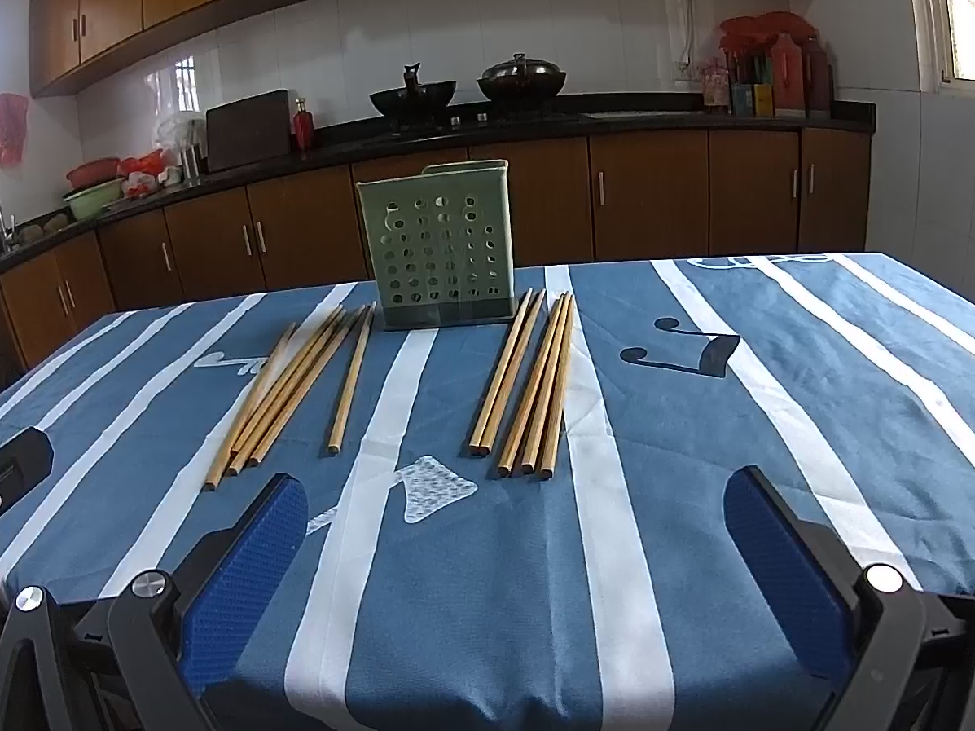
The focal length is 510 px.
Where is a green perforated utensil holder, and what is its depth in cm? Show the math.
Location: (438, 240)
Opposite edges: (369, 253), (510, 238)
Span in the image = sqrt((510 - 369)**2 + (253 - 238)**2) = 142 px
True span ~ 12.6 cm
Distance = focal length * true span / span in the image = 510 * 12.6 / 142 = 45.3 cm
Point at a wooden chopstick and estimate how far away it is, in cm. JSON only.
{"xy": [516, 325], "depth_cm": 43.6}
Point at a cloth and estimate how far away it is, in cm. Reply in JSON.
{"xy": [457, 623], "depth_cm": 18.5}
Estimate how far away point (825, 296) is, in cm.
46.0
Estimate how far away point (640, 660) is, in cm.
16.1
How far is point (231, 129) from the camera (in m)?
1.780
